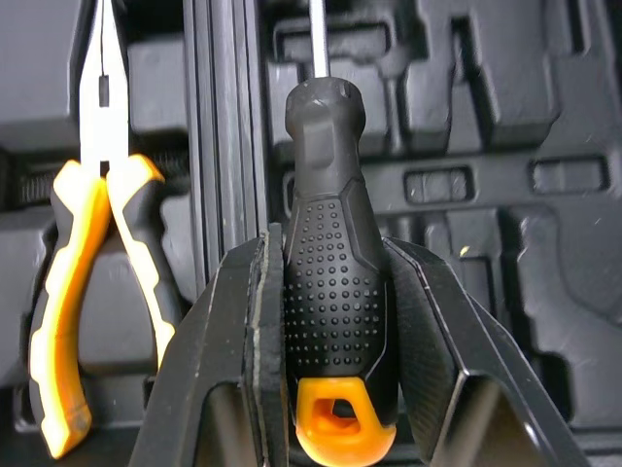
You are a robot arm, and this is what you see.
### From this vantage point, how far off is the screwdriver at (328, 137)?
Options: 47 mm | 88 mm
88 mm

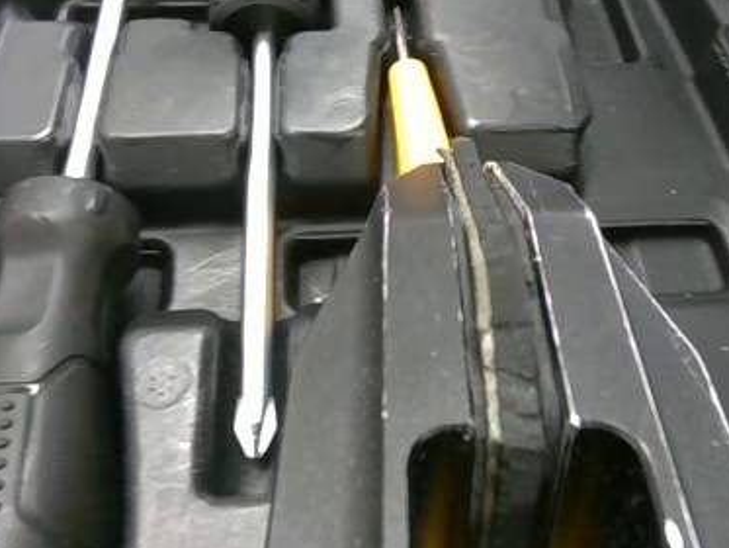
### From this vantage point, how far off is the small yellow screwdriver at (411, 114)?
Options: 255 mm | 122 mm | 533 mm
122 mm

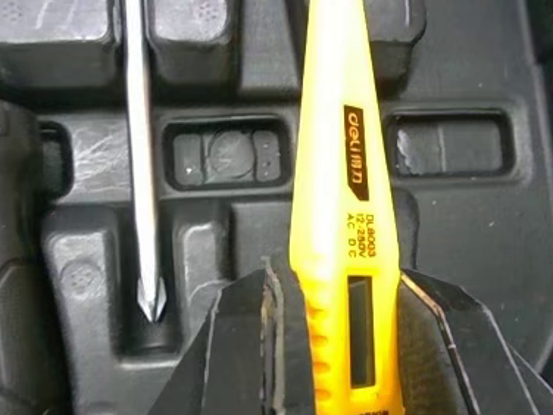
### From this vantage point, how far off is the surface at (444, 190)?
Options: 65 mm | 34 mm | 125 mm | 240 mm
125 mm

